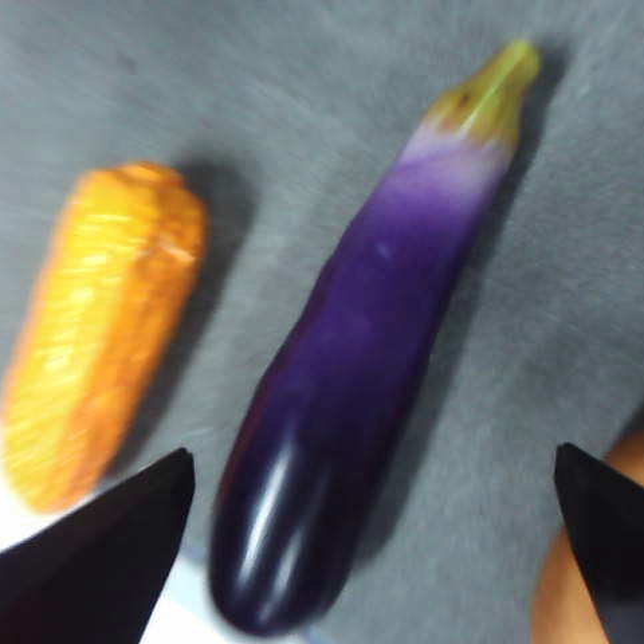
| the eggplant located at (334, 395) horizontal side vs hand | left |
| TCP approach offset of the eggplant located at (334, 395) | 4.9 cm |
